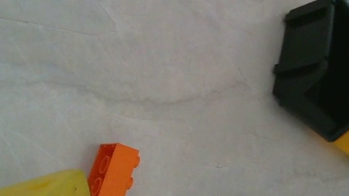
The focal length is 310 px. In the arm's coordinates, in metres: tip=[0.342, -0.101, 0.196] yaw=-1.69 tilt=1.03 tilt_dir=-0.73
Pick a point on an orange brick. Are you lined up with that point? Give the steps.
Orange brick: pixel (113, 189)
Spot straight below the gripper: (45, 179)
Error right in the image: about 0.037 m
Error up in the image: about -0.007 m
Image right, in the arm's axes = (cos(yaw), sin(yaw)) = (cos(-1.69), sin(-1.69)) = (-0.119, -0.993)
Image up, in the arm's axes = (-sin(yaw), cos(yaw)) = (0.993, -0.119)
Move = error right * image right + error up * image up = 0.037 * (-0.119, -0.993) + (-0.007) * (0.993, -0.119) = (-0.011, -0.036) m
Target = tip + move = (0.342, -0.101) + (-0.011, -0.036) = (0.331, -0.137) m
Length of the move = sqrt((-0.011)^2 + (-0.036)^2) = 0.038 m
Lined up (within 0.02 m)? 0.038 >= 0.02, so no
